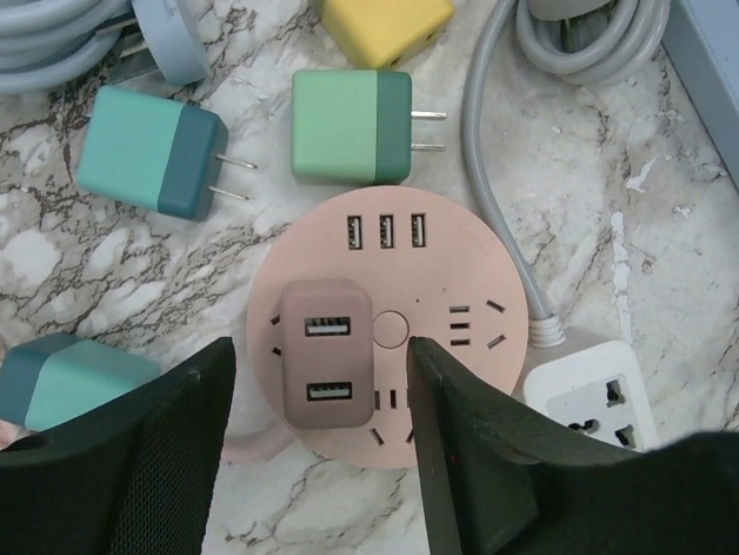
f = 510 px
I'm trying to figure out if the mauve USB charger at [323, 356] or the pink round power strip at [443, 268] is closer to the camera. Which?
the mauve USB charger
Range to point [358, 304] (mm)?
152 millimetres
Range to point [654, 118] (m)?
0.234 metres
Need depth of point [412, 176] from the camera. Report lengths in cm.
22.1 centimetres
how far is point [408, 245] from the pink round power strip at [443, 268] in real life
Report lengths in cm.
1.6 centimetres
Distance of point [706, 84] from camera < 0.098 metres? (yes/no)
no
